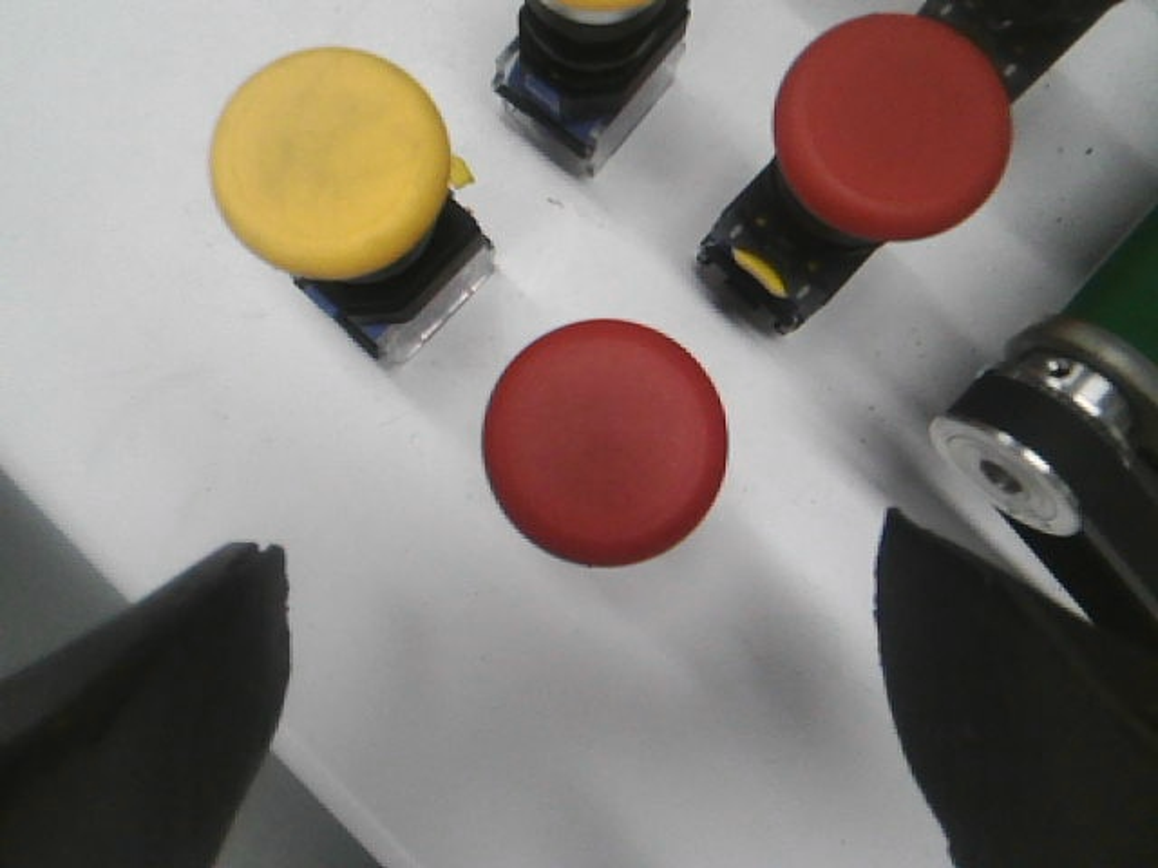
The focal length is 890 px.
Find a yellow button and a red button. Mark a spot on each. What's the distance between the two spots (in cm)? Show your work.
Yellow button: pixel (332, 143), depth ≈ 14.2 cm
Red button: pixel (605, 434), depth ≈ 13.7 cm
Gap across the image ≈ 6.3 cm
Depth gap = 14.2 - 13.7 = 0.5 cm
Straight-line distance = √(gap across the image² + depth gap²) = √(6.3² + 0.5²) = 6.3 cm
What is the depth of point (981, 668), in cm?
9.3
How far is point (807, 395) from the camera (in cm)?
21.6
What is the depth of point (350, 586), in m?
0.21
